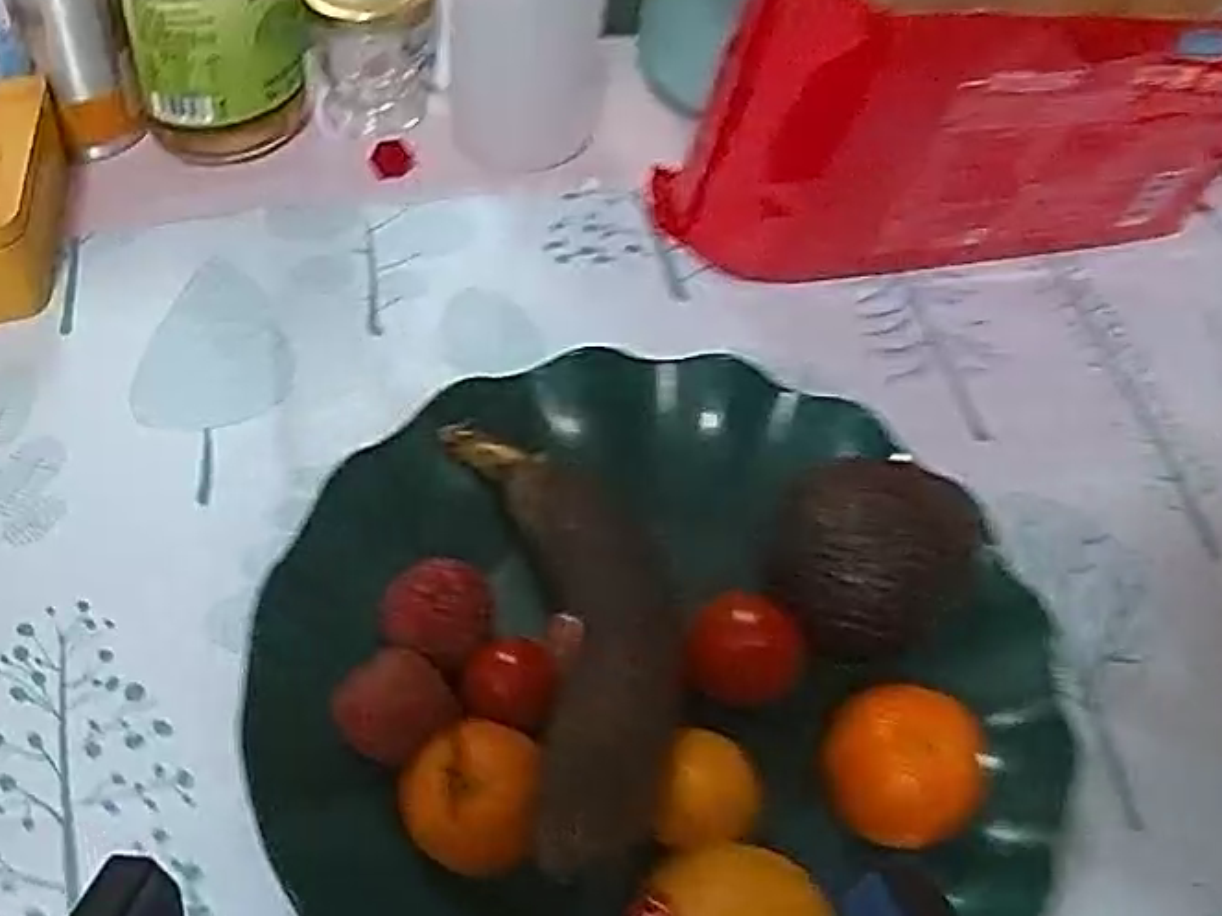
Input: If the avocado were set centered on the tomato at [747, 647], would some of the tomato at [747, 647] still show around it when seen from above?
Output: no
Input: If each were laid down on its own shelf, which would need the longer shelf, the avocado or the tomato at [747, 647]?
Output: the avocado
